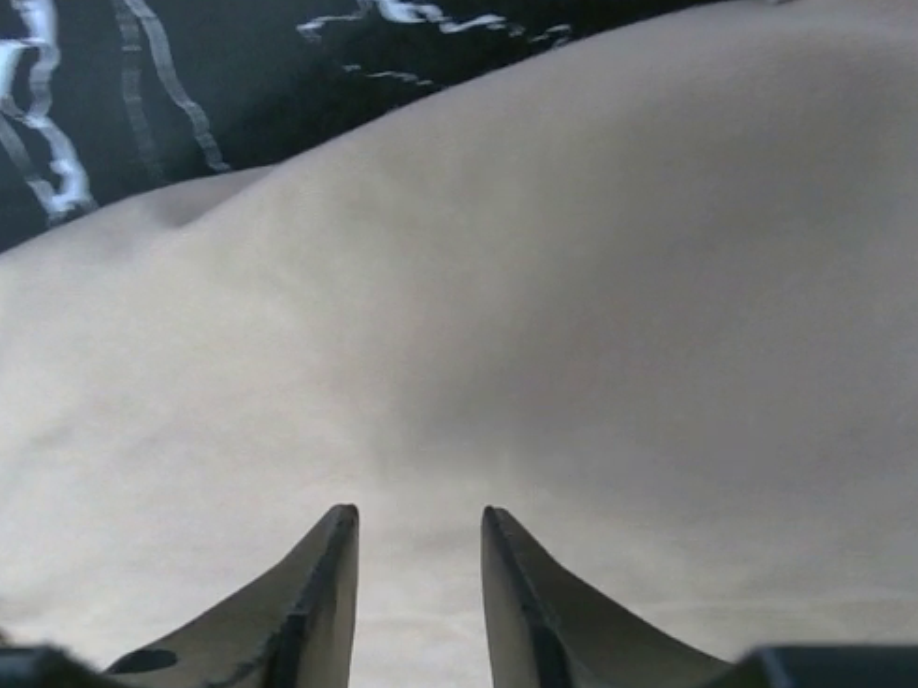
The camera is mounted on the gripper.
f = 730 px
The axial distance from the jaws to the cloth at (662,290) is 2 centimeters.
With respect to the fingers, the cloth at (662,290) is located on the right.
